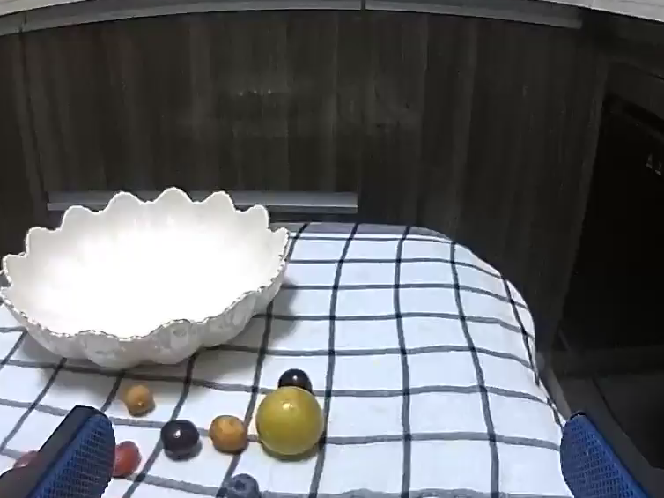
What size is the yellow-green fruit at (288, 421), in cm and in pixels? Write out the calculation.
True span ≈ 4.8 cm
Edges: (273, 390), (304, 452)
Span in pixels = √((304 - 273)² + (452 - 390)²) = 69 px
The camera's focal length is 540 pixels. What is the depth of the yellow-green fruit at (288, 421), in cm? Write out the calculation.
Distance from the camera = focal length × true span / span in pixels = 540 × 4.8 / 69 = 37.6 cm
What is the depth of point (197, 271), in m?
0.580
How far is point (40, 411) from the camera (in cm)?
38.2
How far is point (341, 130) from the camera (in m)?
0.869
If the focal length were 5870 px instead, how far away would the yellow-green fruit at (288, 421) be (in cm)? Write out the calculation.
Distance from the camera = focal length × true span / span in pixels = 5870 × 4.8 / 69 = 408.3 cm
